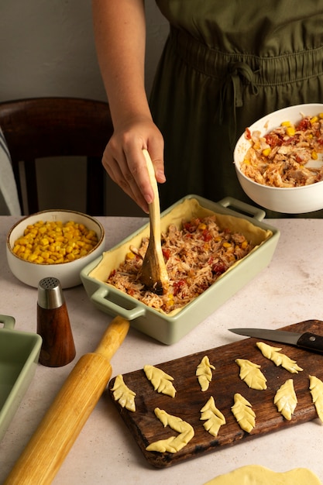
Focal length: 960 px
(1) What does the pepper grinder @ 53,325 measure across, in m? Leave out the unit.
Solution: 0.04
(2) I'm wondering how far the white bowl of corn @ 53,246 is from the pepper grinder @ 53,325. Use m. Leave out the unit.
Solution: 0.18
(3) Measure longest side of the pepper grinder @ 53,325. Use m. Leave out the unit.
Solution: 0.12
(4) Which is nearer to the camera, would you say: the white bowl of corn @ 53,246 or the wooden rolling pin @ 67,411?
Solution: wooden rolling pin
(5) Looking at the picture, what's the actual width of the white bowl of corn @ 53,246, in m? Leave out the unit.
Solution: 0.15
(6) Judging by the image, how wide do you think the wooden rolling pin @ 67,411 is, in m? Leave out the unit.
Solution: 0.04
